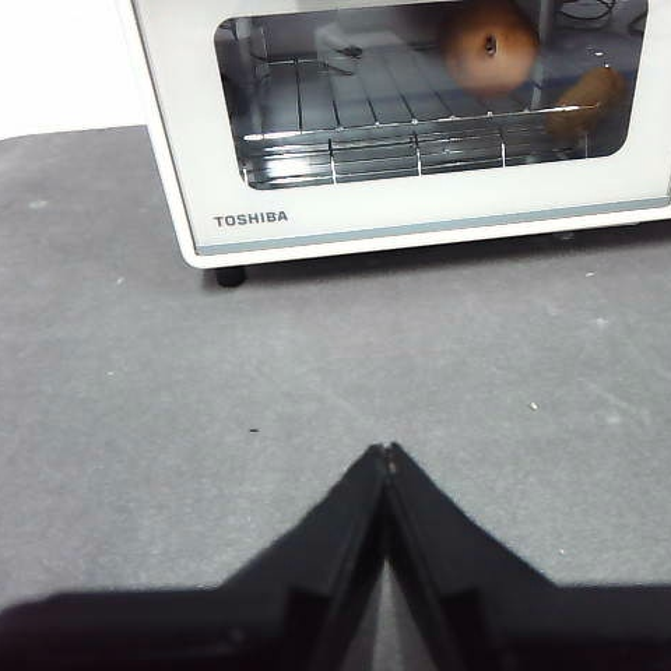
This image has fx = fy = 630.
How far ahead, along the approach direction, is the oven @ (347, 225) from the gripper fingers?
Answer:
Roughly 0.274 m.
Would the gripper have to move left or right to meet the oven?
Answer:
Left!
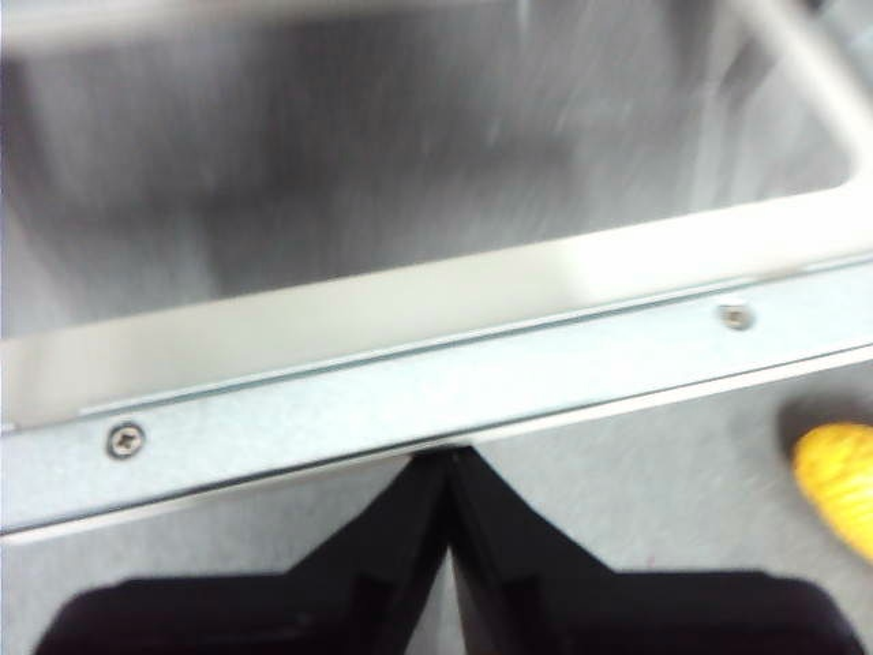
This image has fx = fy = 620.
How far ahead, along the approach direction, is the corn cob @ (839, 479) from the gripper fingers?
Answer:
Roughly 0.100 m.
Would the gripper have to move left or right to meet the corn cob @ (839, 479)?
Answer:
Right!
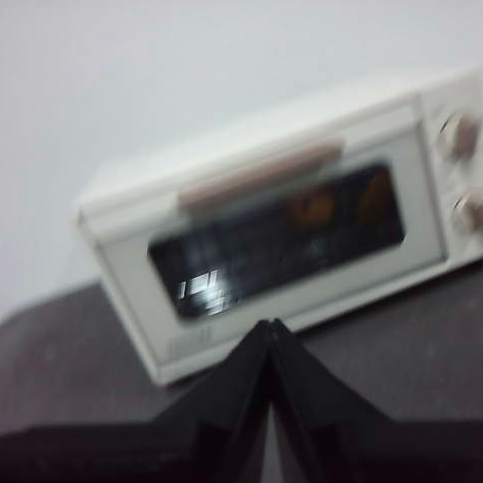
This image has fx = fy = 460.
How far ahead, along the approach direction, is the blurred oven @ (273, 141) from the gripper fingers?
Answer:
Roughly 0.261 m.
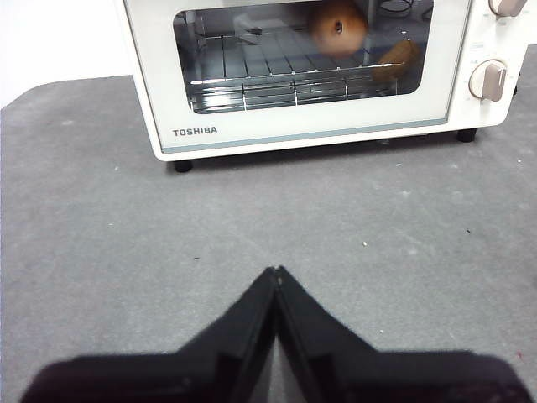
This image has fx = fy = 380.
How far ahead, along the approach direction, is the potato @ (337, 28) from the gripper fingers?
Answer:
Roughly 0.269 m.
